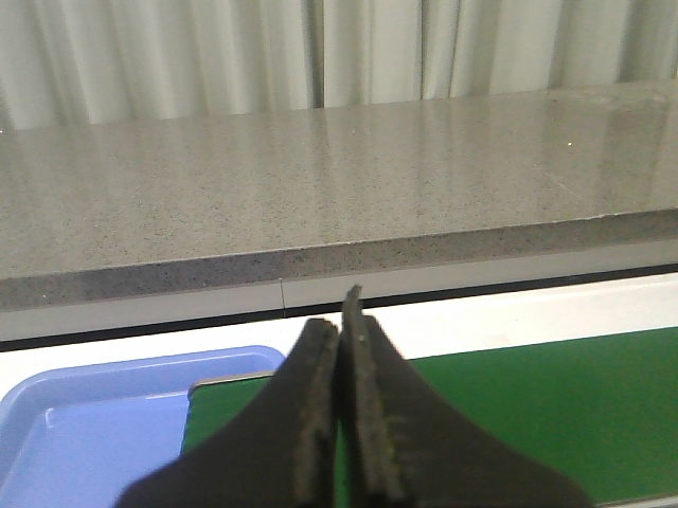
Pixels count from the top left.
the depth at the point at <127, 273>?
Around 21.9 inches.
distance camera the point at <29, 368>
The point at <29, 368> sits about 21.5 inches away.
Please identify which of the point at <590, 139> and the point at <380, 376> is nearest the camera.
The closer one is the point at <380, 376>.
What's the distance from my viewpoint to the point at <214, 321>?
About 24.0 inches.
How far apart are the point at <214, 321> and the point at <127, 273> in real space, point to point?
Around 4.4 inches.
What is the direct line distance between the point at <590, 139> and the point at <399, 170>?
~13.4 inches
the camera and the point at <640, 17> more than 70 inches apart? (yes/no)
no
